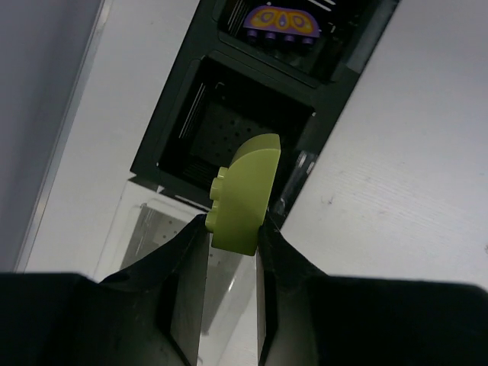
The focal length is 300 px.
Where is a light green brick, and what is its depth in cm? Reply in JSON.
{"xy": [244, 191], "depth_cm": 11.9}
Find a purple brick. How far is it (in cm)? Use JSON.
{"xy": [282, 18], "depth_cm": 24.6}
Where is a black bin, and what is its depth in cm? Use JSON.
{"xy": [165, 146], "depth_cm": 19.0}
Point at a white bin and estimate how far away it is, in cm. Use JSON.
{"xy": [145, 229], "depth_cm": 20.7}
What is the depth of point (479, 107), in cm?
30.4
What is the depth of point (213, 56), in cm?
17.6
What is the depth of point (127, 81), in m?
0.30
